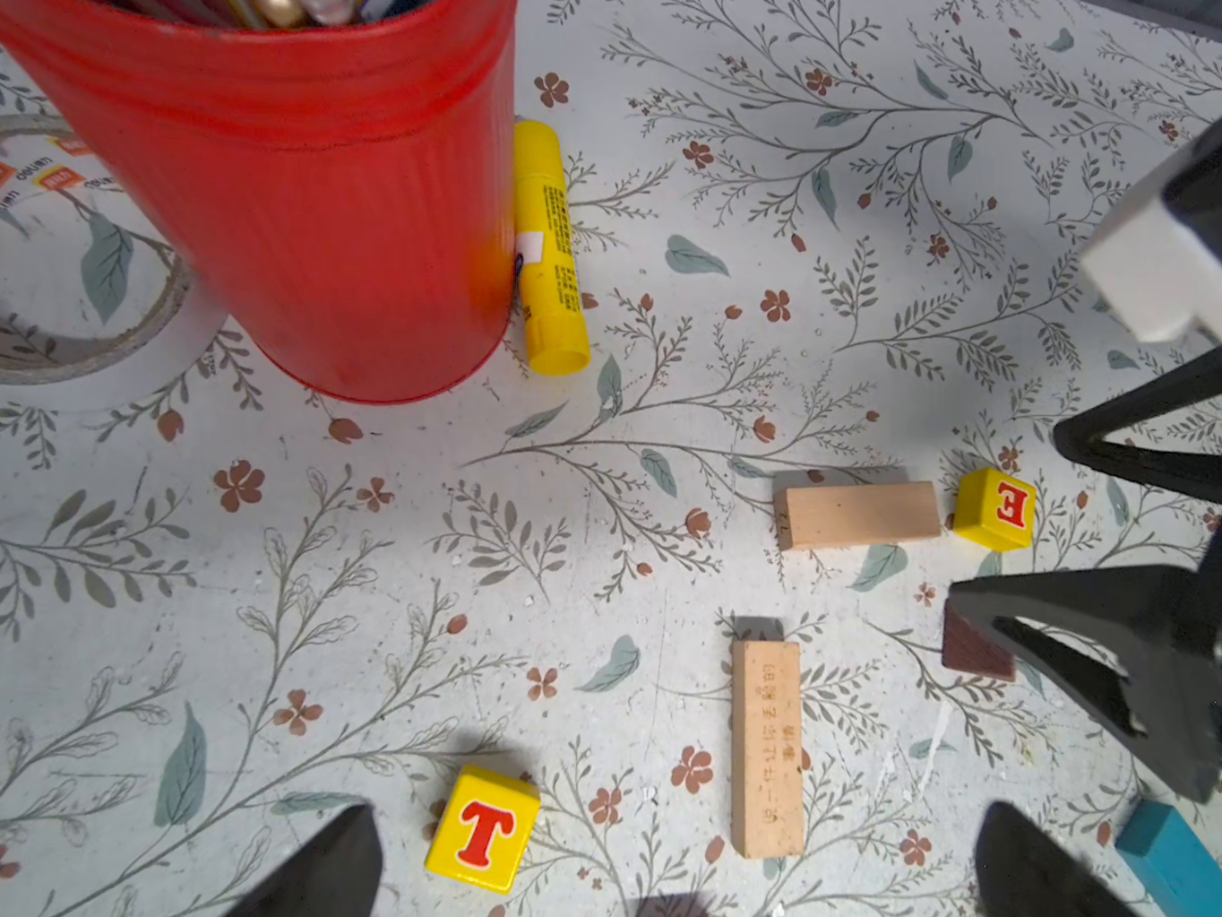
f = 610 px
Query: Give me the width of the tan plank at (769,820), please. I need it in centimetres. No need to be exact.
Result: ~3 cm
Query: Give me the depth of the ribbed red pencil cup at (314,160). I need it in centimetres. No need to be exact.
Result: ~12 cm
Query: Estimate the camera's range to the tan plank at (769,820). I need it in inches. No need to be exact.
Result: ~9 in
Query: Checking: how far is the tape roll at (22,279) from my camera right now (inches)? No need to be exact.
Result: ~8 in
